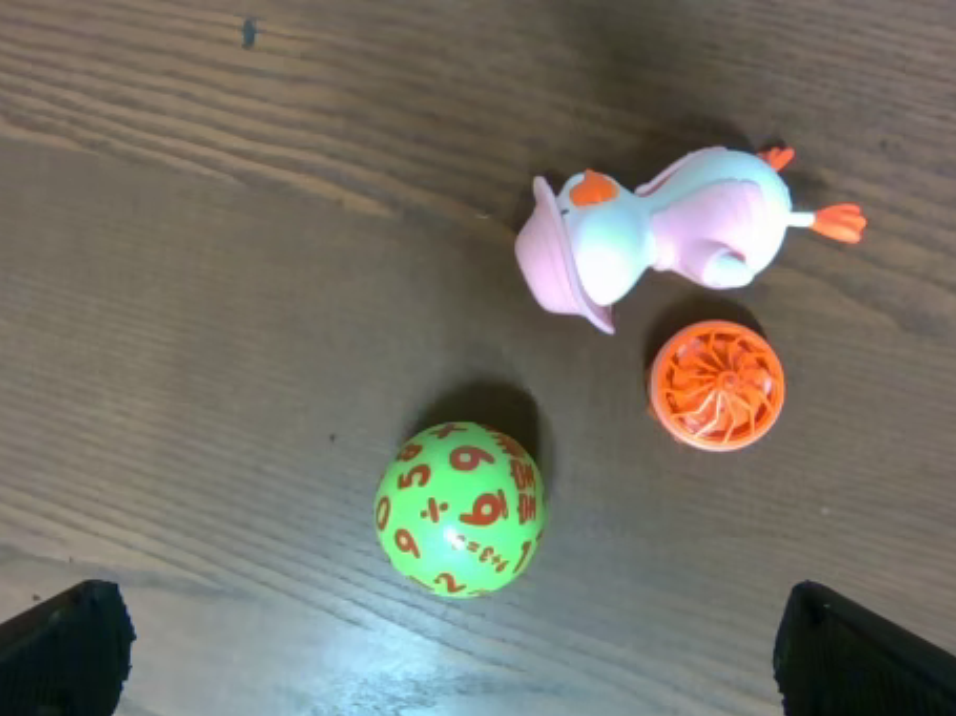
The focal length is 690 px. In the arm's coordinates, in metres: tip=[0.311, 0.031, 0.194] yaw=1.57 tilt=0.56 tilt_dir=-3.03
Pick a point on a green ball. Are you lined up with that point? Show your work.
Green ball: pixel (461, 504)
Where the gripper would land: (463, 516)
Gap right in the picture ~ -0.001 m
Gap up in the picture ~ 0.004 m
Picture right, in the arm's axes = (cos(yaw), sin(yaw)) = (cos(1.57), sin(1.57)) = (0.001, 1.000)
Picture up, in the arm's axes = (-sin(yaw), cos(yaw)) = (-1.000, 0.001)
Move = gap right * picture right + gap up * picture up = -0.001 * (0.001, 1.000) + 0.004 * (-1.000, 0.001) = (-0.004, -0.001) m
New position = tip + move = (0.311, 0.031) + (-0.004, -0.001) = (0.307, 0.030) m
Distance to move = sqrt((-0.004)**2 + (-0.001)**2) = 0.004 m
Lined up (within 0.02 m)? 0.004 < 0.02, so yes
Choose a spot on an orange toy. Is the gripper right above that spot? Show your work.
Orange toy: pixel (717, 376)
Where the gripper would land: (463, 516)
Gap right in the picture ~ 0.099 m
Gap up in the picture ~ 0.052 m
Picture right, in the arm's axes = (cos(yaw), sin(yaw)) = (cos(1.57), sin(1.57)) = (0.001, 1.000)
Picture up, in the arm's axes = (-sin(yaw), cos(yaw)) = (-1.000, 0.001)
Move = gap right * picture right + gap up * picture up = 0.099 * (0.001, 1.000) + 0.052 * (-1.000, 0.001) = (-0.052, 0.099) m
New position = tip + move = (0.311, 0.031) + (-0.052, 0.099) = (0.259, 0.130) m
Distance to move = sqrt((-0.052)**2 + 0.099**2) = 0.112 m
Lined up (within 0.02 m)? 0.112 >= 0.02, so no
